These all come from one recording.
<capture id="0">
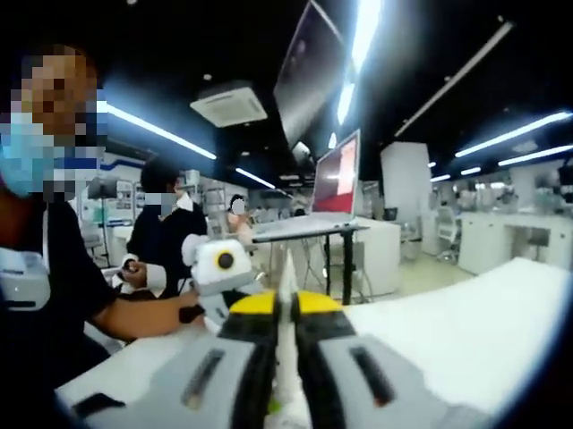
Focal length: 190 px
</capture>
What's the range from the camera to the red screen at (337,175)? I'd say 57cm.
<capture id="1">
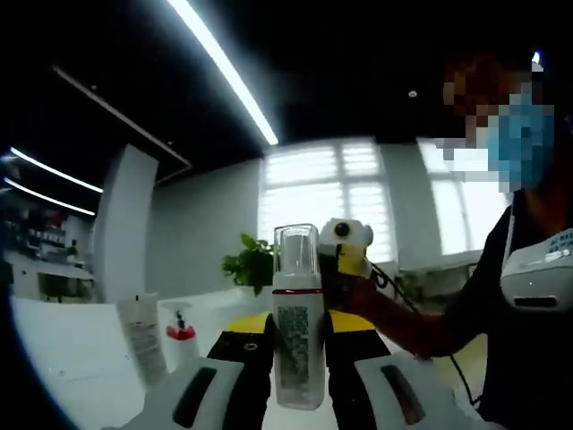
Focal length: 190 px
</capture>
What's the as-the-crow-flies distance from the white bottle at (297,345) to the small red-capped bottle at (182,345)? I'd say 20cm.
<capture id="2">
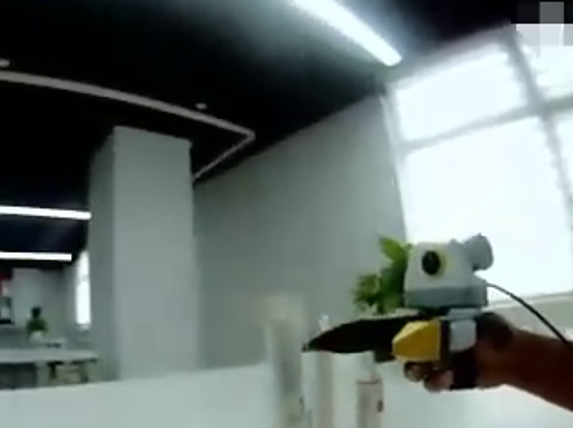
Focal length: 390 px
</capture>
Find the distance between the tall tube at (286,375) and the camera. That's 39cm.
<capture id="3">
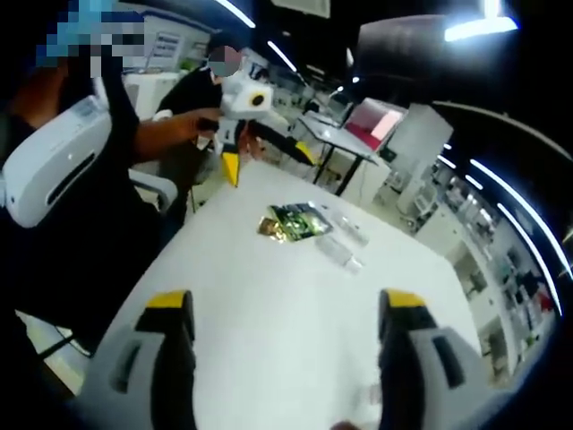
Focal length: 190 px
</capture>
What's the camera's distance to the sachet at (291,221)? 45cm, roughly.
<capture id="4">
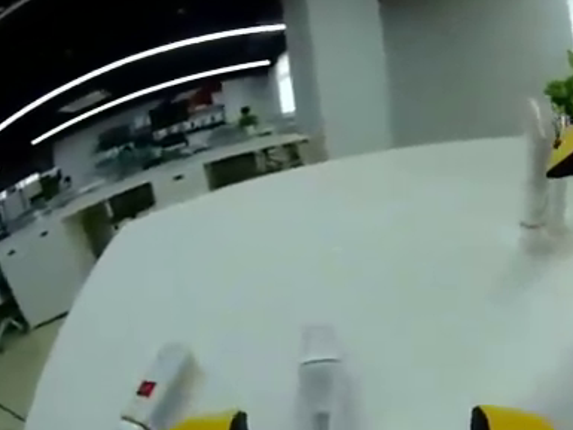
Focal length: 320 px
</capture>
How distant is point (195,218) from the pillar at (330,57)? Roughly 241cm.
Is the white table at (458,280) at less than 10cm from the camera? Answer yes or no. no
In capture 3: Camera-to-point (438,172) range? 400cm.
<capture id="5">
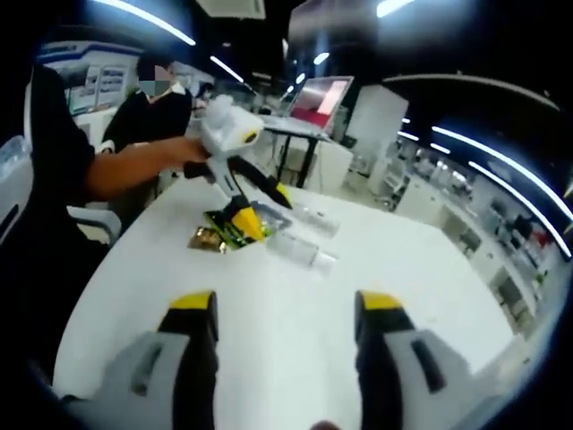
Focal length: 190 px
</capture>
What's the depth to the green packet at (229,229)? 34cm.
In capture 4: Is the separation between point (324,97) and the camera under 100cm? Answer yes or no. no
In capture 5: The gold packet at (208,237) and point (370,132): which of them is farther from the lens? I'd go with point (370,132).
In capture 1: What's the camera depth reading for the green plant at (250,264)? The depth is 81cm.
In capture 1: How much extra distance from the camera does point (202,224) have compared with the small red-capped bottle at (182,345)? I'd say 253cm.
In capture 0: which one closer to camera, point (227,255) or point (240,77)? Pretty sure it's point (227,255).
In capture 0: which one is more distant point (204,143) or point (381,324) That would be point (204,143).
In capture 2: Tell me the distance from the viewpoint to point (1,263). It's about 398cm away.
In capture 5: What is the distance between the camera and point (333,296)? Somewhere near 27cm.
